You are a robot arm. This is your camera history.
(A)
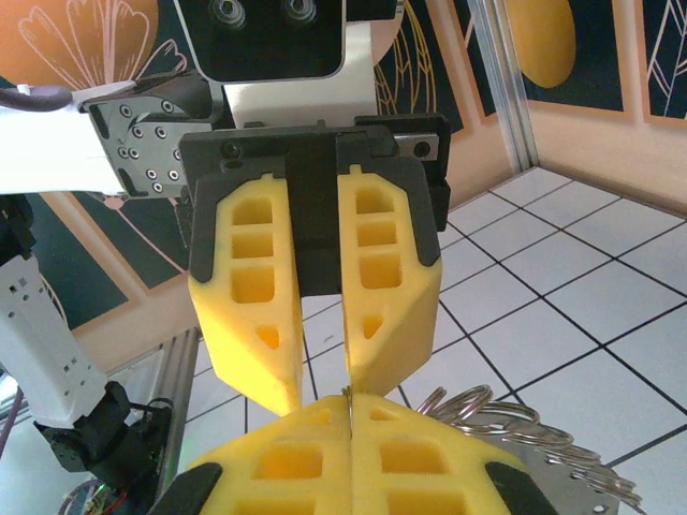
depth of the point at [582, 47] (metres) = 0.570
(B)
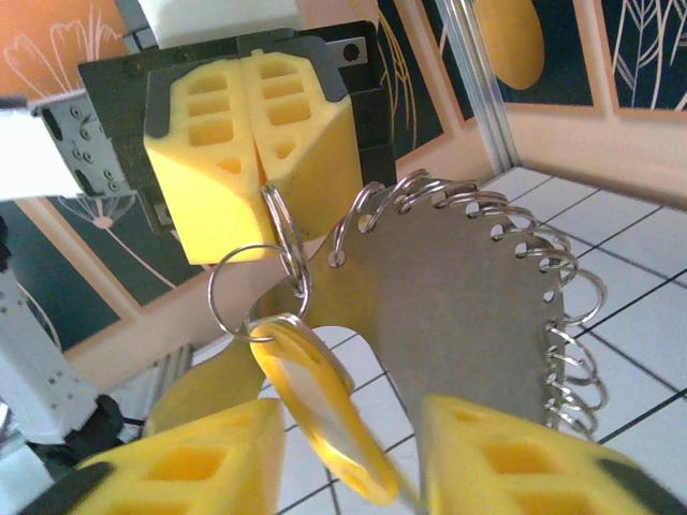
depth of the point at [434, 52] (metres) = 0.745
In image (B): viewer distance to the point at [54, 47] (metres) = 0.614
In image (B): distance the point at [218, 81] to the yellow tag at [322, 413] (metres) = 0.091
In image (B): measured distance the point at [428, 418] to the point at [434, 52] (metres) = 0.784
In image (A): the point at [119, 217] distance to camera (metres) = 0.722
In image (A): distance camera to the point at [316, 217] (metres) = 0.151
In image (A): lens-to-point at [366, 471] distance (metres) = 0.062
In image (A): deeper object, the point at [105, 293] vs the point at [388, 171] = point at [105, 293]
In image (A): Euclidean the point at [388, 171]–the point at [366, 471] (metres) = 0.086
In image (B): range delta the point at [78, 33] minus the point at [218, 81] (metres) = 0.499
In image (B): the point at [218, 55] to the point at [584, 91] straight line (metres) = 0.600
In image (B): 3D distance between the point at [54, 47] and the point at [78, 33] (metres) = 0.041
